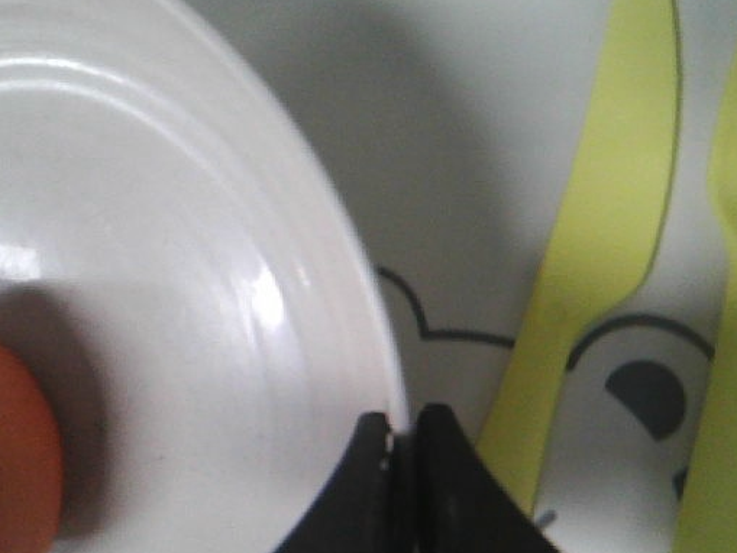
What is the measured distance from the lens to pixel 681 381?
0.499 ft

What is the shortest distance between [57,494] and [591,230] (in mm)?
129

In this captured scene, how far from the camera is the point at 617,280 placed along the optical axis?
0.158m

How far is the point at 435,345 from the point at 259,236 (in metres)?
0.060

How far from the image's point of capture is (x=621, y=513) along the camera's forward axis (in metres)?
0.155

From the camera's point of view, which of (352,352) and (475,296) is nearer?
(352,352)

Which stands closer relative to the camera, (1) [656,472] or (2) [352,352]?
(2) [352,352]

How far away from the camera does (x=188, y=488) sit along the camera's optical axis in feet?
0.493

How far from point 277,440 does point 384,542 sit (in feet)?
0.215

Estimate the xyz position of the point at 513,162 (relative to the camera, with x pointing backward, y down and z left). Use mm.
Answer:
(-172, -28, -35)

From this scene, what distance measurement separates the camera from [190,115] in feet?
0.440

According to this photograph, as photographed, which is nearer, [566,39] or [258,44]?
[566,39]

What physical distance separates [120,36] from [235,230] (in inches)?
1.60

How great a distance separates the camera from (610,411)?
0.158 metres

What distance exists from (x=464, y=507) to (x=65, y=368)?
108mm

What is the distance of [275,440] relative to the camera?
141 millimetres

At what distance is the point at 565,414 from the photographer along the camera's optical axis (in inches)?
6.35

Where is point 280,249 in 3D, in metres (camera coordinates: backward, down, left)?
(-0.133, -0.005, 0.016)

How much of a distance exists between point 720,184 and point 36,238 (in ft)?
0.479

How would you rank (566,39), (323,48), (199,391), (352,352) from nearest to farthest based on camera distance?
(352,352) < (199,391) < (566,39) < (323,48)

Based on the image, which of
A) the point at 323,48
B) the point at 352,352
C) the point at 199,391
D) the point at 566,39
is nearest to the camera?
the point at 352,352

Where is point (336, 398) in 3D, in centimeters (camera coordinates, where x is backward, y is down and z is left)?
(-13.2, 2.2, 0.6)

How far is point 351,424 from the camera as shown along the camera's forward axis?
0.427 feet
